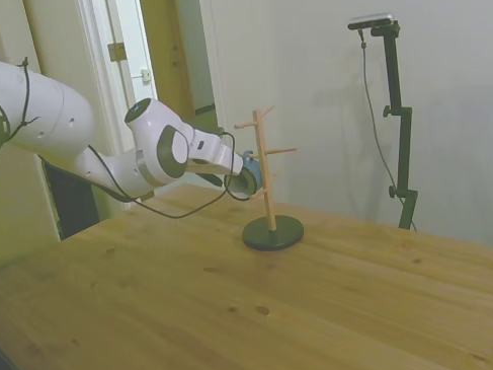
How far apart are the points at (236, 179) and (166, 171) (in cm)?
24.4
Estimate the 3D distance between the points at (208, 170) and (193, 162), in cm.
7.9
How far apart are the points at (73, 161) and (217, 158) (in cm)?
30.1
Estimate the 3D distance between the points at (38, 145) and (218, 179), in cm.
53.6
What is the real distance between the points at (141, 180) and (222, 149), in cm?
19.0
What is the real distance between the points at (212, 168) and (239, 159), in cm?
7.1
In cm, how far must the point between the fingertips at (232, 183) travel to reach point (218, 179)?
4.2
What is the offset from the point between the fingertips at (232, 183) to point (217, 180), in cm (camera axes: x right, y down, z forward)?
-4.0, -0.6, 1.3
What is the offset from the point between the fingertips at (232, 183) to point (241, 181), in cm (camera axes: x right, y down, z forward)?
2.4, -1.1, -5.5
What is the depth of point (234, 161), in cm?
87.4
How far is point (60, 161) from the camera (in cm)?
63.2
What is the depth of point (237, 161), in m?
0.88
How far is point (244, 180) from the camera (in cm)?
97.8
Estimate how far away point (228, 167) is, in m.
0.86
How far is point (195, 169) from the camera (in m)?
0.96
